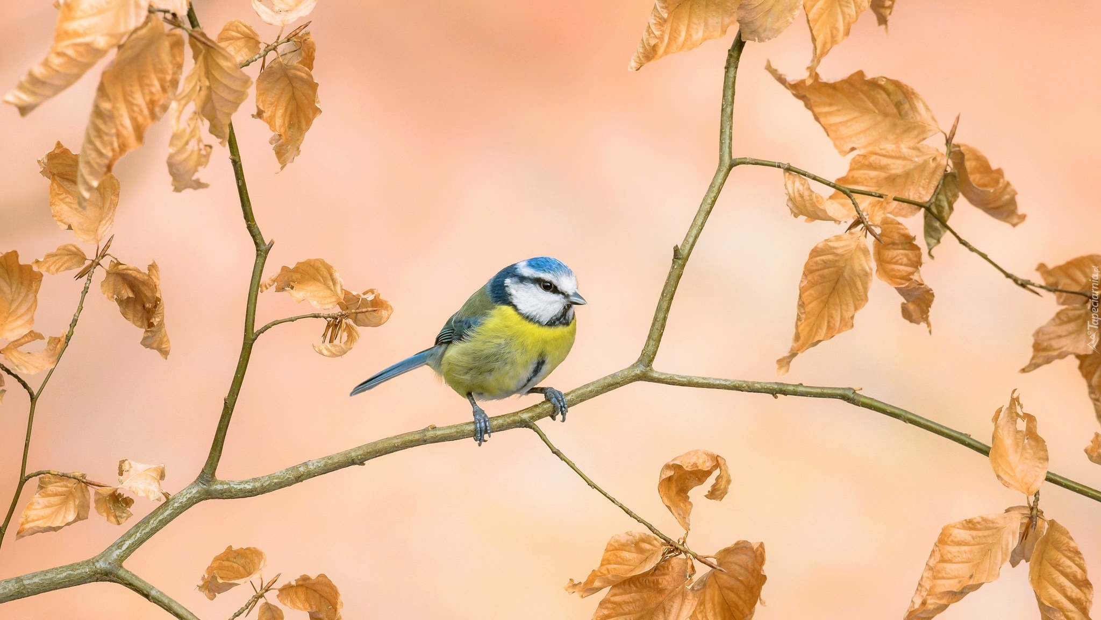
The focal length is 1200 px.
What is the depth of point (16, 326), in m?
0.554
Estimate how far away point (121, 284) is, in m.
0.589
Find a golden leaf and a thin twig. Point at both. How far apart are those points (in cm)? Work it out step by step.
Golden leaf: at (129, 100), depth ≈ 46.9 cm
Thin twig: at (620, 504), depth ≈ 57.0 cm
Gap across the image ≈ 26.5 cm
Depth gap = 57.0 - 46.9 = 10.1 cm
Distance = √(gap across the image² + depth gap²) = √(26.5² + 10.1²) = 28.4 cm
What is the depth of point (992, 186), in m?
0.578
